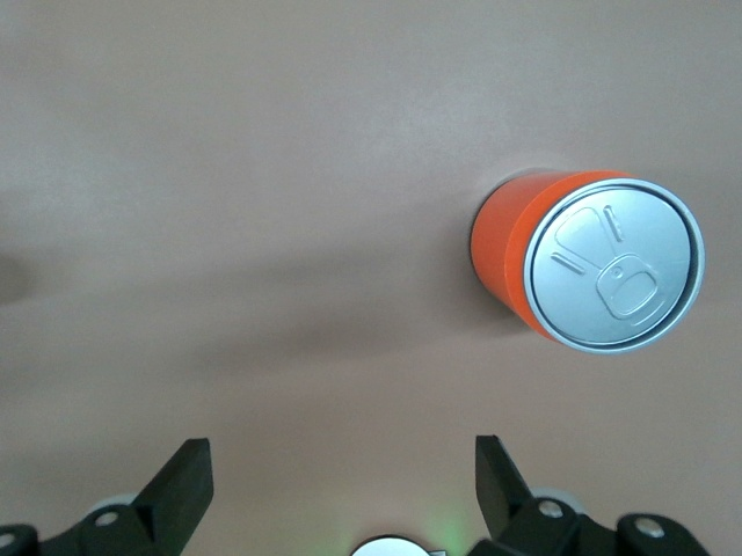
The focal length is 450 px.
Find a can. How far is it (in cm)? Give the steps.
Position in the image: (594, 254)
Edges: (587, 172), (587, 351)
Size in the image = 351 - 172 = 179 px
True size ≈ 17.0 cm
Distance = focal length * true size / size in the image = 450 * 17.0 / 179 = 42.7 cm
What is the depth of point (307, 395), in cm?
65.5
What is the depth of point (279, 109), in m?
0.570
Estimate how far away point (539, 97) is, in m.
0.564
